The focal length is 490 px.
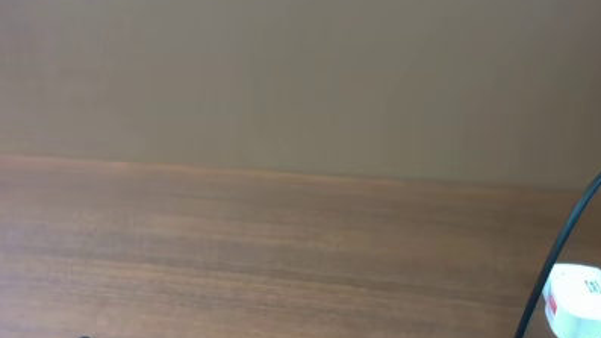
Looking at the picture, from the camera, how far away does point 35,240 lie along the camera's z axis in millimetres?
501

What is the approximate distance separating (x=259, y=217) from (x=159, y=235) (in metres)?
0.103

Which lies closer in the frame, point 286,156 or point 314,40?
point 314,40

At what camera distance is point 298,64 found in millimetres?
590

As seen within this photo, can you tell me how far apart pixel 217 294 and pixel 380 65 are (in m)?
0.319

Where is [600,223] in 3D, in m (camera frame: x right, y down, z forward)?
(0.325, 0.059, 0.505)

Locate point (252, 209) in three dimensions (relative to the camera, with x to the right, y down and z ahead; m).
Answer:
(-0.053, 0.046, 0.552)

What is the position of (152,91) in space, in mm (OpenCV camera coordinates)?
(-186, -97, 642)

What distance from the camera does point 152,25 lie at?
1.992 feet

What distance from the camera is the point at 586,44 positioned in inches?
20.29

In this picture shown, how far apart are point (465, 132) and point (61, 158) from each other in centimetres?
54.4

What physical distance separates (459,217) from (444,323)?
0.179 m

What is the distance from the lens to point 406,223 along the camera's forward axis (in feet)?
1.688

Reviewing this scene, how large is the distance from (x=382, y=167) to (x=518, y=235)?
0.192 meters

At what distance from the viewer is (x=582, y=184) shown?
57.7cm

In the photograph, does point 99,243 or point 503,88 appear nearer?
point 99,243

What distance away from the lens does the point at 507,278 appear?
16.56 inches

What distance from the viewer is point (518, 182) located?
0.593 m

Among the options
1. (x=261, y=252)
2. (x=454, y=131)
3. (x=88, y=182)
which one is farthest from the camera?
(x=88, y=182)

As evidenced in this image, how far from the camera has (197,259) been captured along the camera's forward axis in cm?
46.1

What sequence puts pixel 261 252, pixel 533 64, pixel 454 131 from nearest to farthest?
pixel 261 252 → pixel 533 64 → pixel 454 131

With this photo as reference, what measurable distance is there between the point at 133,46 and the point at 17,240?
0.863 ft
